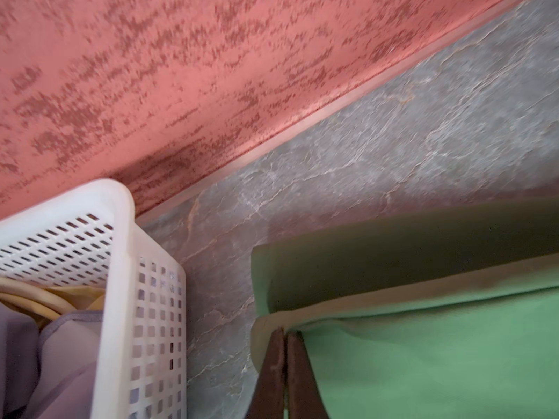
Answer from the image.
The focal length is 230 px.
Given 100 mm, is the spot at (212, 19) nearer the camera than that?

nope

For the log: distance between the spot at (353, 189) and the spot at (212, 19)?

Approximately 170 mm.

Given 100 mm, is the spot at (353, 189) nearer the camera than that?

nope

Say the depth of the spot at (302, 212).

225 mm.

Depth difference? the spot at (37, 281) vs. the spot at (172, 294).

By about 40 mm.

Tell me how far it is between the spot at (172, 294) and the spot at (106, 254).

I'd say 77 mm.

